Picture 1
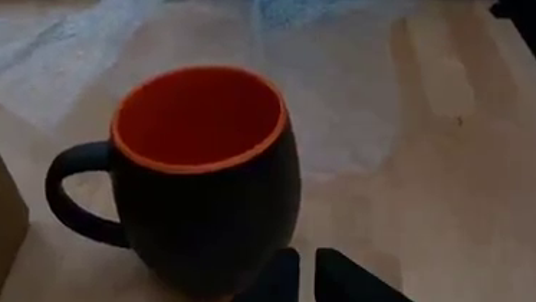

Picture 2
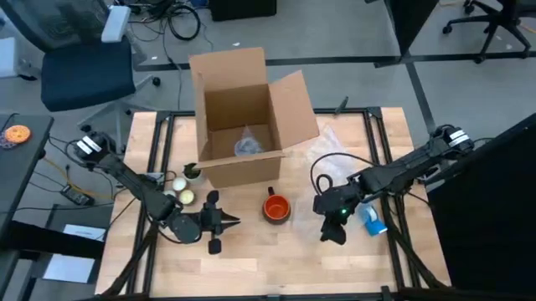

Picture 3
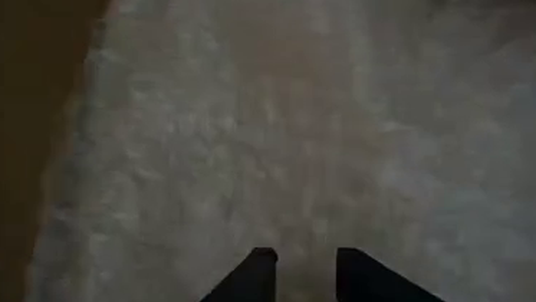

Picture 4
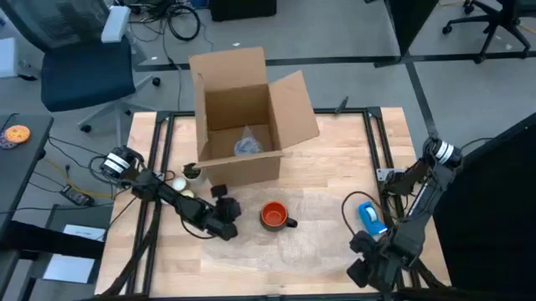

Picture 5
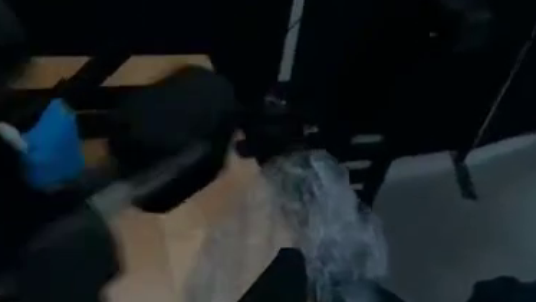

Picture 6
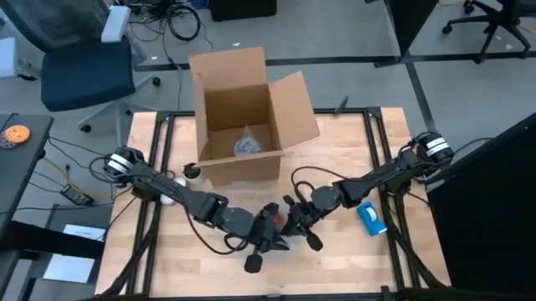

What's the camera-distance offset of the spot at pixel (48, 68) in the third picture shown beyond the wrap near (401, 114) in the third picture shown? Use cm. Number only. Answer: 2.8
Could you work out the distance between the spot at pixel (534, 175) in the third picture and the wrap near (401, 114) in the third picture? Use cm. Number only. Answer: 3.3
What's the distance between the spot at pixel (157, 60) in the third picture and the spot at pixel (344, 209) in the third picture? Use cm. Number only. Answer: 7.8
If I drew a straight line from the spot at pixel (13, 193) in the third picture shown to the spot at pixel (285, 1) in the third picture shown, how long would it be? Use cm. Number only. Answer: 9.8
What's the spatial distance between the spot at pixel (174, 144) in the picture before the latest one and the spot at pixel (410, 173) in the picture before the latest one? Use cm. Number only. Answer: 175.2
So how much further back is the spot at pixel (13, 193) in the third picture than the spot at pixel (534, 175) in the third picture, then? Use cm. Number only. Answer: 3.2
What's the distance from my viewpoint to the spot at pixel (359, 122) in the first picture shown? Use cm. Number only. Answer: 40.0
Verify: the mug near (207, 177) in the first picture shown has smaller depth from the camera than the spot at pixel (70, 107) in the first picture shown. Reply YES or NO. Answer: YES.
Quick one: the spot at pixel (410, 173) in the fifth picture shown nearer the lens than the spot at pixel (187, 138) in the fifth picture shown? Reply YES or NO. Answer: NO.
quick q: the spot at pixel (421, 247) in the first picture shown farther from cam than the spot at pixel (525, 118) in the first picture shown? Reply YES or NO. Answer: NO.
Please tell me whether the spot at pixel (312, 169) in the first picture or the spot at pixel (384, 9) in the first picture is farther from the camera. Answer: spot at pixel (384, 9) in the first picture
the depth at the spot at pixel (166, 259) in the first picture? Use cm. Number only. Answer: 22.8
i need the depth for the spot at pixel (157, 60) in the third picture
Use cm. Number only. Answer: 15.1
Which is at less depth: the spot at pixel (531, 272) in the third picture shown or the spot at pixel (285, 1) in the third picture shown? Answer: spot at pixel (531, 272) in the third picture shown
